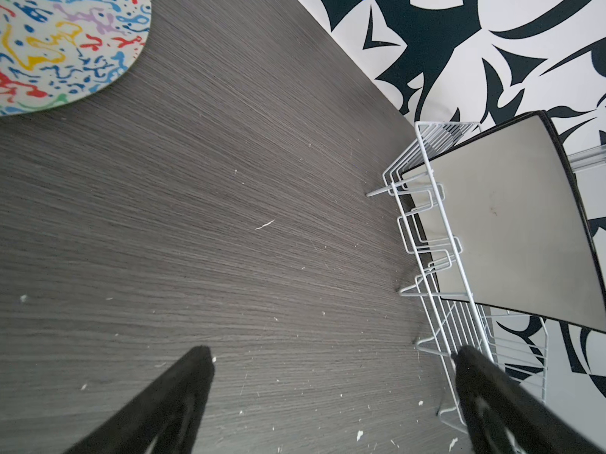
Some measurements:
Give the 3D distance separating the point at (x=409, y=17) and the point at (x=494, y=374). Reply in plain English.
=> Roughly 50.4 centimeters in a straight line.
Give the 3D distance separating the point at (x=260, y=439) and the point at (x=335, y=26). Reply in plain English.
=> Roughly 53.8 centimeters in a straight line.
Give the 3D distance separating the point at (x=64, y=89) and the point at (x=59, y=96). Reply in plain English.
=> Roughly 0.7 centimeters in a straight line.
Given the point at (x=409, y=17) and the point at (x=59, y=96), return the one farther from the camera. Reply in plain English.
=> The point at (x=409, y=17) is the farther one.
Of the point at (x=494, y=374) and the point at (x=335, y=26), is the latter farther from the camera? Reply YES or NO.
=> YES.
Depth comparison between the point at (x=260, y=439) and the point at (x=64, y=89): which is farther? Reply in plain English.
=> It's the point at (x=260, y=439).
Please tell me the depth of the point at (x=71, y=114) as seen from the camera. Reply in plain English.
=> Looks like 18.8 centimeters.
